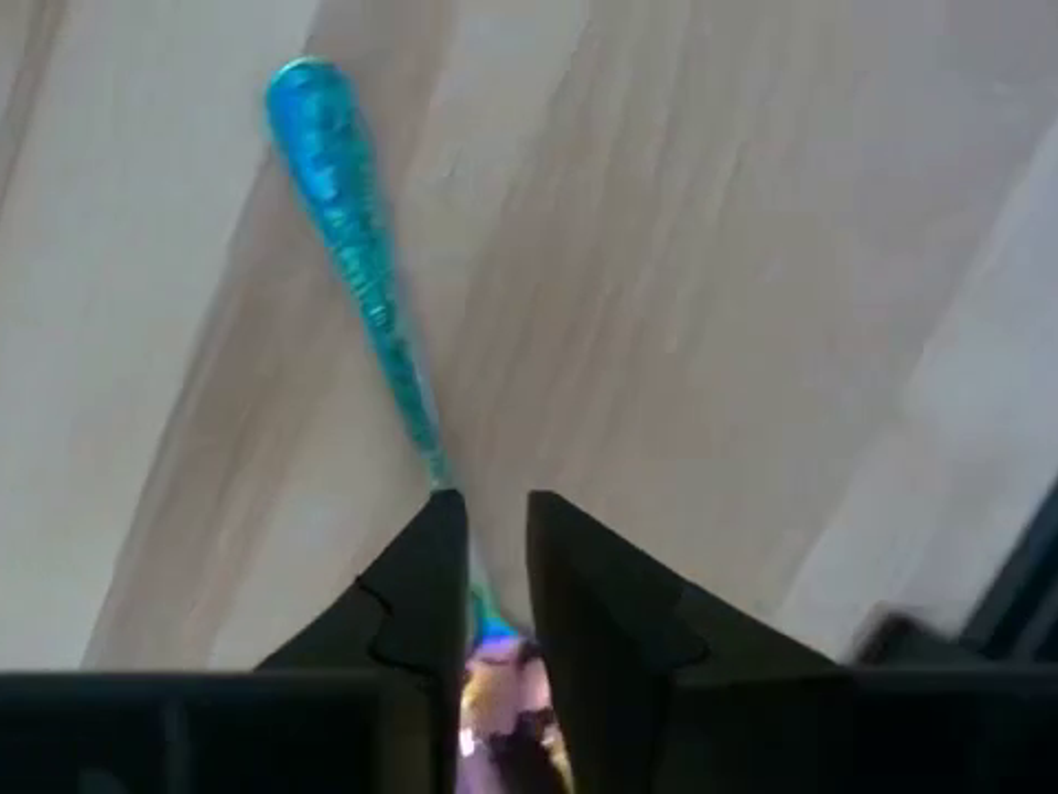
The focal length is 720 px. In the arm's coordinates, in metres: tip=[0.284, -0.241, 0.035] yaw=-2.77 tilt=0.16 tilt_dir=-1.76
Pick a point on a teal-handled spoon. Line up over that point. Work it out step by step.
Teal-handled spoon: pixel (353, 245)
Going straight down, the gripper lands at: (467, 454)
Offset right in the picture ≈ -0.022 m
Offset up in the picture ≈ 0.042 m
Picture right, in the arm's axes = (cos(yaw), sin(yaw)) = (cos(-2.77), sin(-2.77)) = (-0.932, -0.363)
Picture up, in the arm's axes = (-sin(yaw), cos(yaw)) = (0.363, -0.932)
Move = offset right × picture right + offset up × picture up = -0.022 × (-0.932, -0.363) + 0.042 × (0.363, -0.932) = (0.036, -0.031) m
Target = tip + move = (0.284, -0.241) + (0.036, -0.031) = (0.320, -0.272) m
Distance to move = √(0.036² + (-0.031)²) = 0.048 m
Already lined up (within 0.02 m)? 0.048 ≥ 0.02, so no
